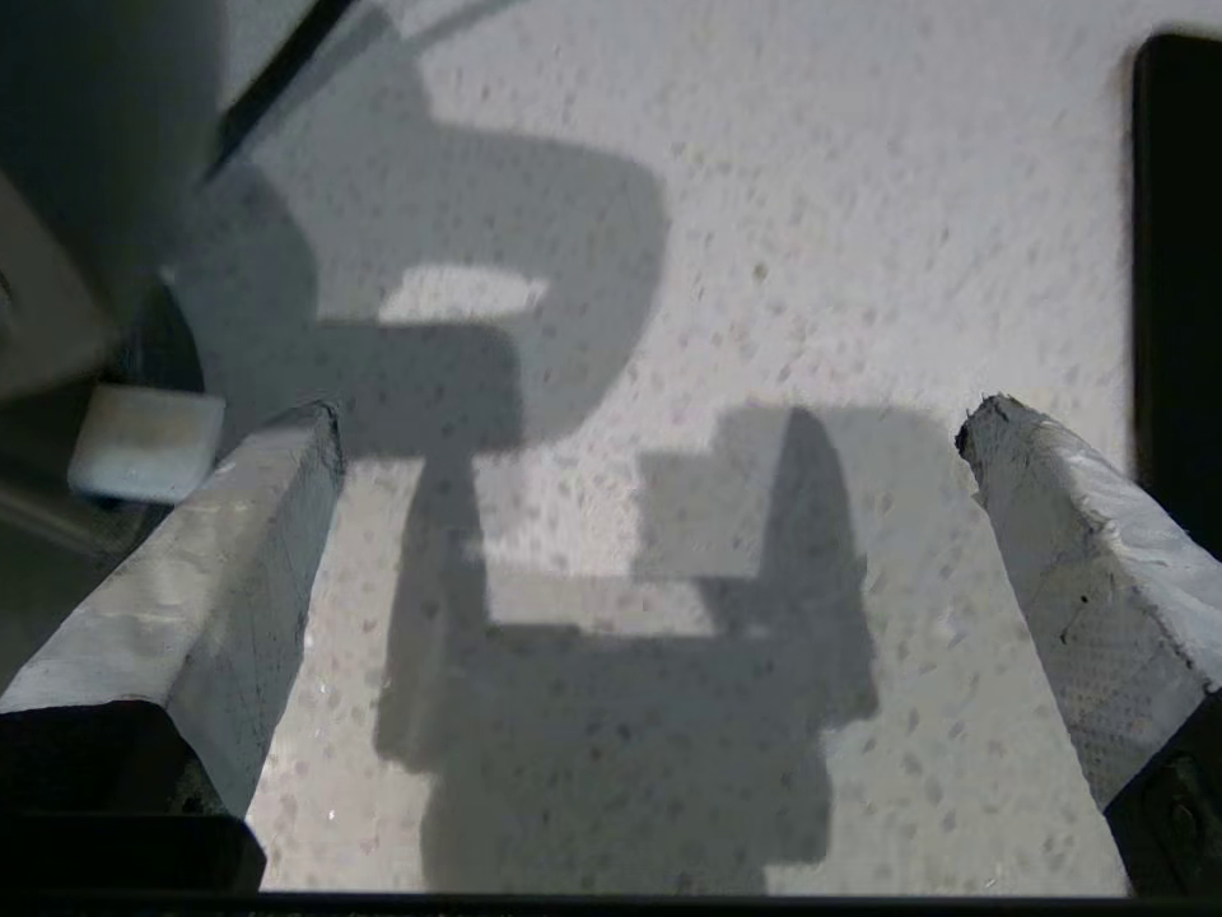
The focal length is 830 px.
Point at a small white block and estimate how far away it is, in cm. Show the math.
Position in the image: (149, 437)
Endpoints: (138, 499), (152, 389)
Apparent size = √((152 - 138)² + (499 - 389)²) = 111 px
Actual size ≈ 1.8 cm
Depth = focal length × actual size / apparent size = 830 × 1.8 / 111 = 13.5 cm
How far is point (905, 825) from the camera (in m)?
0.165
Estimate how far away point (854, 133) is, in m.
0.221
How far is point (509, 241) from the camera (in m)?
0.210
